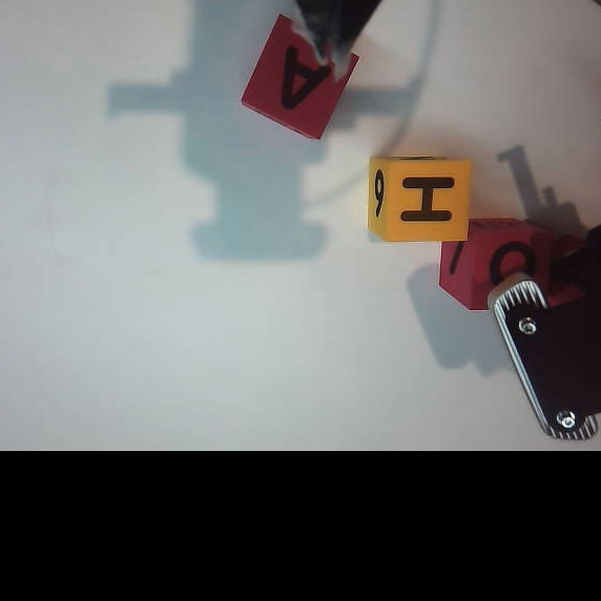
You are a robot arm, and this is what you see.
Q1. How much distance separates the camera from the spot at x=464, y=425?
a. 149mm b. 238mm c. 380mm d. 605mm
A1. c

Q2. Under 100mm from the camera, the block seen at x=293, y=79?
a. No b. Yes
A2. a

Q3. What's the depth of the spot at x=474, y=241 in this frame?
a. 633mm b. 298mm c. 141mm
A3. b

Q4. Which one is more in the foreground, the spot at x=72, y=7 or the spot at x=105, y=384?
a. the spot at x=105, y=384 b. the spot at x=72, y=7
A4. b

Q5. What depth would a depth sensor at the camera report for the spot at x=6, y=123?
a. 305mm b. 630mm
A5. a

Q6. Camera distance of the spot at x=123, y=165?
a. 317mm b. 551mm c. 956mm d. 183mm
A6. a

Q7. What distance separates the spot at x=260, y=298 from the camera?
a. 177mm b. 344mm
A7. b

